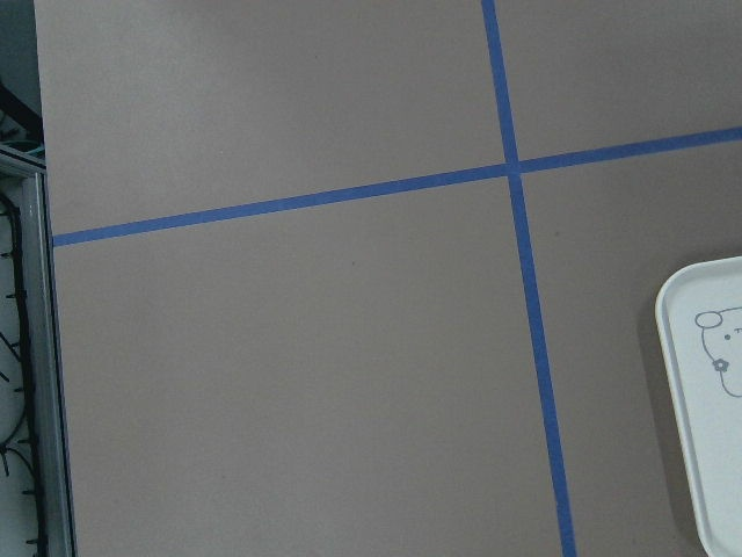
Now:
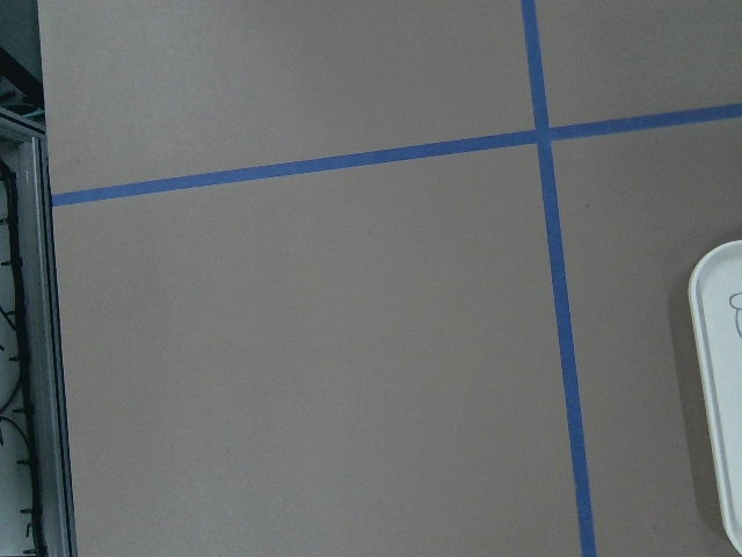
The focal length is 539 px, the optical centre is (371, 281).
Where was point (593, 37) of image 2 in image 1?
[556, 76]
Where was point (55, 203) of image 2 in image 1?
[55, 243]
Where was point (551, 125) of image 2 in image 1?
[520, 159]
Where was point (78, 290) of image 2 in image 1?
[78, 326]
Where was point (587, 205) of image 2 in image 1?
[556, 233]
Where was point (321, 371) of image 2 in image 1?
[310, 397]
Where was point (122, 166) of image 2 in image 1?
[118, 207]
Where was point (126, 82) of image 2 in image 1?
[122, 129]
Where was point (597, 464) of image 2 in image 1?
[576, 480]
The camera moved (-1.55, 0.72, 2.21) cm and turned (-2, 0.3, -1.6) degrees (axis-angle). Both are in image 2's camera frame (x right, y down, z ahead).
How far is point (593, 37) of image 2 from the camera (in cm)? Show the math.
In image 1: (556, 76)
Lens distortion: small
Without the rotation = (556, 76) rotated by (2, -0.3, 1.6) degrees = (561, 60)
Disparity in x = 561 - 593 = -32 px
Pixels from centre = 561 - 371 = 190 px
Depth = (focal length * move right - pixels from centre * move ahead) / disparity = (539 * (-1.55) - 190 * 2.21) / (-32) = (-835.45 - 419.9) / (-32) = -1255.35 / (-32) = 39.2 cm
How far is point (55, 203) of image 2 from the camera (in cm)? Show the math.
In image 1: (55, 243)
Lens distortion: small
Without the rotation = (55, 243) rotated by (2, -0.3, 1.6) degrees = (52, 215)
Disparity in y = 215 - 203 = 12 px
Pixels from centre = 215 - 281 = -66 px
Depth = (focal length * move down - pixels from centre * move ahead) / disparity = (539 * 0.72 - (-66) * 2.21) / 12 = (388.08 - (-145.86)) / 12 = 533.94 / 12 = 44.5 cm
